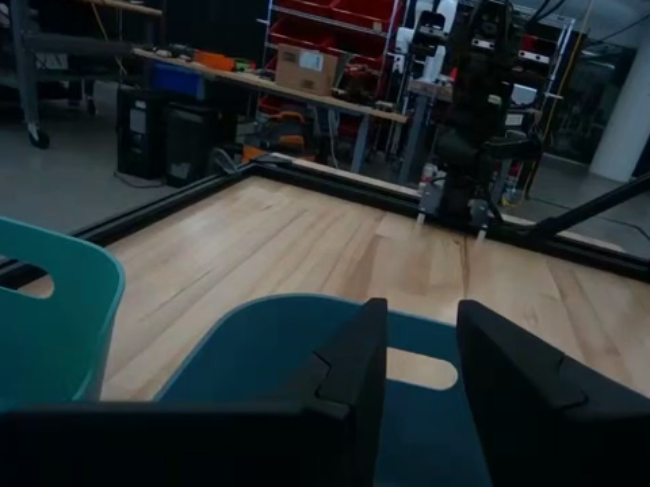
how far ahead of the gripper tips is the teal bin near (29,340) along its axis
12 centimetres
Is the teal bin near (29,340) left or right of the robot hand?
left
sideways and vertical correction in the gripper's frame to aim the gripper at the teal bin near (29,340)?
left 22 centimetres and down 8 centimetres
